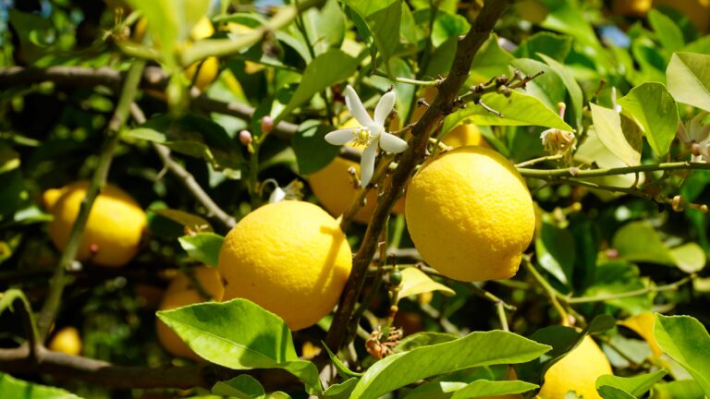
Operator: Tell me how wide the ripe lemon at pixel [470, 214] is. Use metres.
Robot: Looks like 0.069 metres.
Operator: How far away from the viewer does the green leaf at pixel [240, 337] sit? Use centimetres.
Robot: It's about 56.1 centimetres away.
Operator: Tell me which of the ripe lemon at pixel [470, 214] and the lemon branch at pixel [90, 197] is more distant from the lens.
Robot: I'd go with the lemon branch.
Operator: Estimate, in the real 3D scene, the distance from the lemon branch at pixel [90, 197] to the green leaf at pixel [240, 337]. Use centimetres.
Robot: Somewhere around 29.9 centimetres.
